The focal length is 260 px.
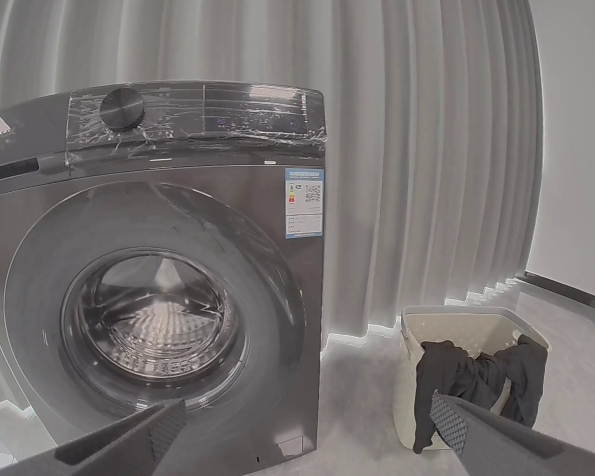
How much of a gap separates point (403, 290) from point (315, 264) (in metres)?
0.965

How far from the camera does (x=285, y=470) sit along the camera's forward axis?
0.518 metres

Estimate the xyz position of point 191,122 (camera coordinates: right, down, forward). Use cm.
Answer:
(-14.2, -15.9, 32.8)

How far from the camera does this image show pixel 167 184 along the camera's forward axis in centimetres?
31.2

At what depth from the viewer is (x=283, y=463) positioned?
539 mm

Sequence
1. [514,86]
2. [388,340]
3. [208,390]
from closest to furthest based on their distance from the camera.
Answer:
[208,390]
[388,340]
[514,86]

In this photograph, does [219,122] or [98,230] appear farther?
[219,122]

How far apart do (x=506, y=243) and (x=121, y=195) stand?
7.041 feet

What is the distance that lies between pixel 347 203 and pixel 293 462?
897 mm

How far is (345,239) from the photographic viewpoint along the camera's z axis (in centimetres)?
105.2

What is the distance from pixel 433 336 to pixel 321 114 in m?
0.700

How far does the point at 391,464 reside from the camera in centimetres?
51.4

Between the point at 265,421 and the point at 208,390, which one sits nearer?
the point at 208,390

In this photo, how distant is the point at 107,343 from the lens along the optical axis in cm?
40.1

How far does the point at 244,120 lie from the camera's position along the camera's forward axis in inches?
13.98

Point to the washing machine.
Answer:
[153, 286]

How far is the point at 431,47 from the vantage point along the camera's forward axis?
3.221ft

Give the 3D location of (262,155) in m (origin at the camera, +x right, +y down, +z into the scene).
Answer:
(-0.051, -0.122, 0.377)
